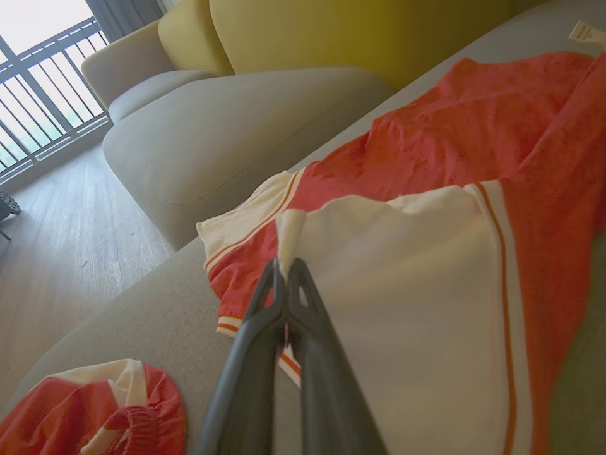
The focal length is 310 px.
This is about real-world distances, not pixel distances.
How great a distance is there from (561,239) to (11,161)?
4.192m

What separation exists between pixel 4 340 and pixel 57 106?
115.45 inches

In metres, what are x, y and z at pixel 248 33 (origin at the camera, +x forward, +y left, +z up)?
(1.161, 0.205, 0.724)

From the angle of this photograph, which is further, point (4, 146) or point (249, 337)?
point (4, 146)

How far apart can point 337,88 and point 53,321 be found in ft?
3.790

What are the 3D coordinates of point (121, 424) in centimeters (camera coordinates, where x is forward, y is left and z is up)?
(16.2, 10.3, -11.2)

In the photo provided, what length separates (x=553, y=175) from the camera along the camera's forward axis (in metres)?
0.175

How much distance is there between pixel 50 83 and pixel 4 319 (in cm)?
285.1

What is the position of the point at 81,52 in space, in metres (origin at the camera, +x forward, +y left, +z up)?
(2.905, 2.185, 1.731)

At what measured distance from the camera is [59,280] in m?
1.176

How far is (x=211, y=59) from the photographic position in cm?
159.0

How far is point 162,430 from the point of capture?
0.165 m

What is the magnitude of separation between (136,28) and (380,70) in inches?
125.47

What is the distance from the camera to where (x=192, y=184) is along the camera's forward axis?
539 millimetres

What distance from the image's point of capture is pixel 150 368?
21.2 cm

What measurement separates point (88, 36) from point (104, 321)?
3.761m

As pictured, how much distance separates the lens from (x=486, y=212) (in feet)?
0.517

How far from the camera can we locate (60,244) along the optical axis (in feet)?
4.770

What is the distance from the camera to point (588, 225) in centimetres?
16.0

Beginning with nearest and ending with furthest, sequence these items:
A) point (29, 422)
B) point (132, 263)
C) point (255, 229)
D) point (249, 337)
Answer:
point (249, 337)
point (29, 422)
point (255, 229)
point (132, 263)

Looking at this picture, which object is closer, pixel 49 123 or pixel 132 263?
pixel 132 263

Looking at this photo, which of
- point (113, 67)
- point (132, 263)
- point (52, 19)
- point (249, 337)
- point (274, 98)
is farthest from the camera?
point (52, 19)

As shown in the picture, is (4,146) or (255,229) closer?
(255,229)
